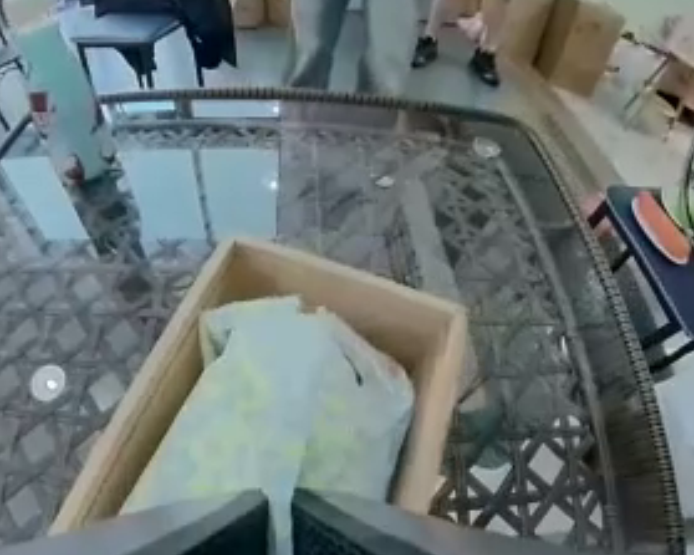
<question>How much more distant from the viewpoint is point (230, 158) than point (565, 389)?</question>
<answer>Roughly 8.5 centimetres farther from the camera.</answer>
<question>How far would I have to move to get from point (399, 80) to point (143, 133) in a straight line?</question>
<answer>Best guess: 85.7 centimetres.</answer>
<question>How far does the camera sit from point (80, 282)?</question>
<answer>I'd estimate 23.9 centimetres.</answer>
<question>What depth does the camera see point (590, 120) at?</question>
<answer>It's roughly 206.0 centimetres from the lens.</answer>
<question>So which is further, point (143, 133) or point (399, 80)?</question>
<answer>Point (399, 80) sits farther back.</answer>
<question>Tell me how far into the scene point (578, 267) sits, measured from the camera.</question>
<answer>31.8 centimetres or so.</answer>
